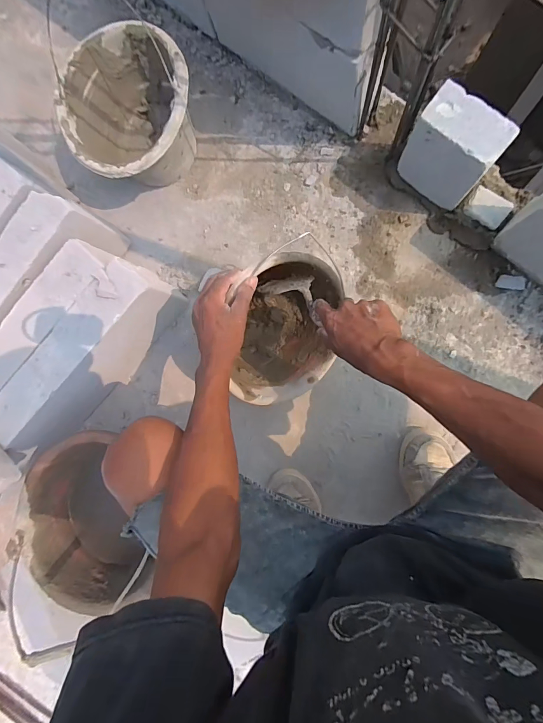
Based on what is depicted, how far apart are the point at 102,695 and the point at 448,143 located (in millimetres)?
755

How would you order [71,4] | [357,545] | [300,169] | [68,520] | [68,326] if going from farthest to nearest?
1. [71,4]
2. [300,169]
3. [68,520]
4. [68,326]
5. [357,545]

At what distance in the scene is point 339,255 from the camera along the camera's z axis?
2.447ft

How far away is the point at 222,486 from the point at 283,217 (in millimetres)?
588

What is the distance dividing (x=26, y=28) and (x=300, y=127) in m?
0.716

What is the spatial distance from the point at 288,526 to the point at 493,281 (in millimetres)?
613

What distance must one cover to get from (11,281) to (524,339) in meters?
0.956

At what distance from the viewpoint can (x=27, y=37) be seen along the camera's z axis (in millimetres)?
846

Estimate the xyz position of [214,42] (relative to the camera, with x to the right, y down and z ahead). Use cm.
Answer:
(-12.3, -68.9, 76.6)

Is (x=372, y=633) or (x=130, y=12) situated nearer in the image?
(x=372, y=633)

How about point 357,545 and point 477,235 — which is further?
point 477,235

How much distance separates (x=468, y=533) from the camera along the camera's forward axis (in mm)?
443

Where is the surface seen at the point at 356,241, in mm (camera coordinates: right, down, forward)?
(177, -250, 740)

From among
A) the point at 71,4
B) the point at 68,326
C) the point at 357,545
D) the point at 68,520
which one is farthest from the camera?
the point at 71,4

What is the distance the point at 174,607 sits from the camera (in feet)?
0.881

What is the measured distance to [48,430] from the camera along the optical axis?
2.276ft

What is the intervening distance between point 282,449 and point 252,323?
272 mm

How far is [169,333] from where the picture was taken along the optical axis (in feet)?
2.584

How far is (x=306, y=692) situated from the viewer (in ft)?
0.753

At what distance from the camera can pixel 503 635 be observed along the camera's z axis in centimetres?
26.2

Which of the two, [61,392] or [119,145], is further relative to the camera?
[119,145]

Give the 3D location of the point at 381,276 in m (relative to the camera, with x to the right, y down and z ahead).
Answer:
(0.227, -0.177, 0.736)

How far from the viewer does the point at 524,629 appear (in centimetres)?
26.8
